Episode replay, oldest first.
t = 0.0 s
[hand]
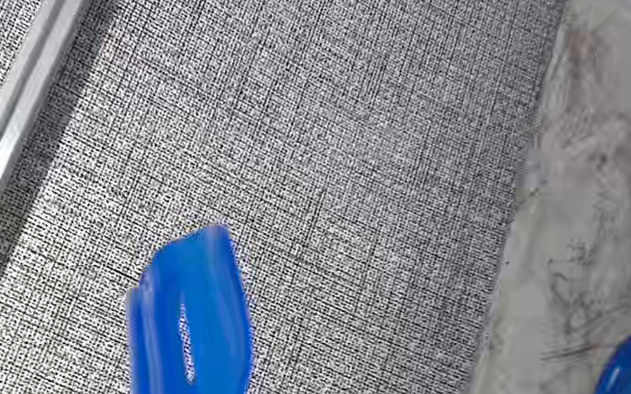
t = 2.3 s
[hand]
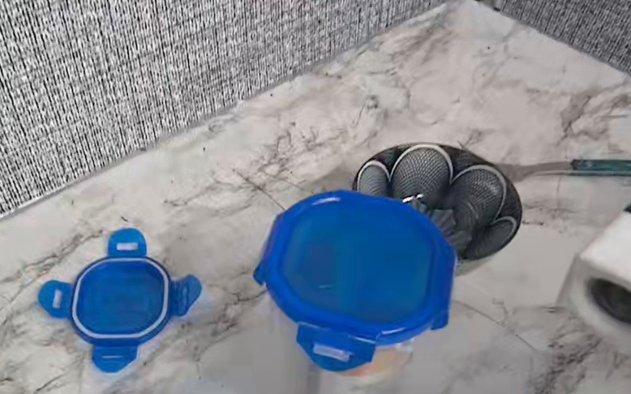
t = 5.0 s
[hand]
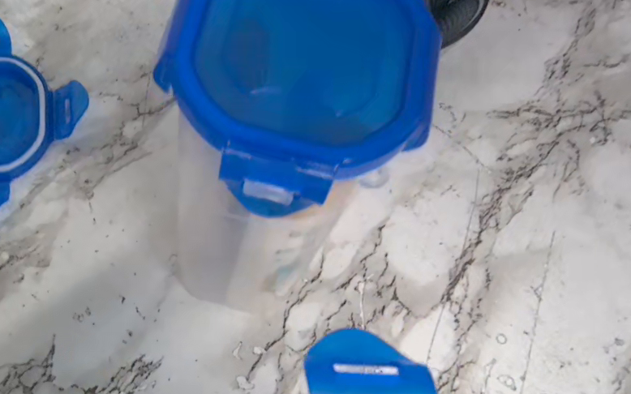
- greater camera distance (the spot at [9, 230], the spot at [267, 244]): the spot at [9, 230]
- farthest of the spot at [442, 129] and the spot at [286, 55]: the spot at [442, 129]
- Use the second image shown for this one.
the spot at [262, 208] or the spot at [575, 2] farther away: the spot at [575, 2]
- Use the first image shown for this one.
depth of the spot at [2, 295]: 40.6 cm
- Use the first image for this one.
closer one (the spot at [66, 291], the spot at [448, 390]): the spot at [66, 291]
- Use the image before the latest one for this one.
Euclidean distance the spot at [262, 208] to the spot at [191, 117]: 13.9 cm
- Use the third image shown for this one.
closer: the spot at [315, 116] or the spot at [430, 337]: the spot at [315, 116]
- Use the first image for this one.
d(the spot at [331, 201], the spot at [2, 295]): 31.3 cm
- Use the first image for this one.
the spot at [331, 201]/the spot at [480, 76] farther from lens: the spot at [480, 76]
